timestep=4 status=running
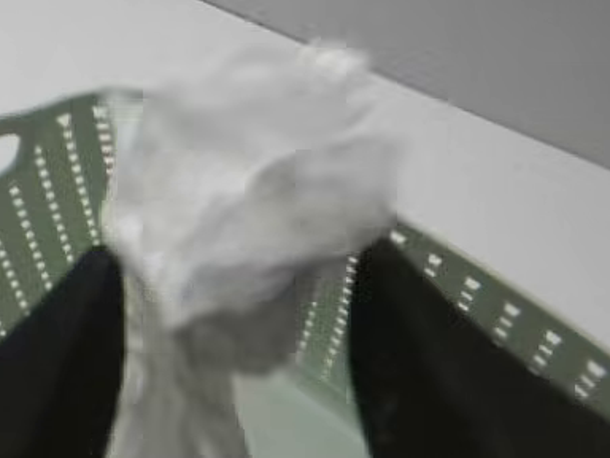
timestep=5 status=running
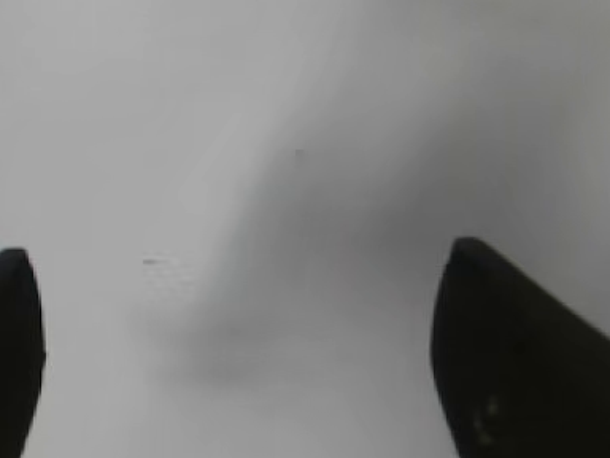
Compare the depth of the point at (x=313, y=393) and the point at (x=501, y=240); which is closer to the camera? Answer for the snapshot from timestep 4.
point at (x=313, y=393)
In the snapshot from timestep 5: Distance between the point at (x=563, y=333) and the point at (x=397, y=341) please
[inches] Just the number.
7.2
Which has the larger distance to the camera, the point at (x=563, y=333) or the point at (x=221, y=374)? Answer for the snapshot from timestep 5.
point at (x=221, y=374)
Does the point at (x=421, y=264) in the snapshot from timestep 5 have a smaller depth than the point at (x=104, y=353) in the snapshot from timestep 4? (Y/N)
N
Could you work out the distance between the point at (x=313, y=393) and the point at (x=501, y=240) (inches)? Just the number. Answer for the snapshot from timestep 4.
4.1
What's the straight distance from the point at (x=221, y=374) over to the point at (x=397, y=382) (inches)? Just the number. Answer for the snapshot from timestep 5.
2.4
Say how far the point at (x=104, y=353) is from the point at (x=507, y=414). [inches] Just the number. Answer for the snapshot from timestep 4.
2.1
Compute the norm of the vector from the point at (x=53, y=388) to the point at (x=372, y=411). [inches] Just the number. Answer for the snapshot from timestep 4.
1.9
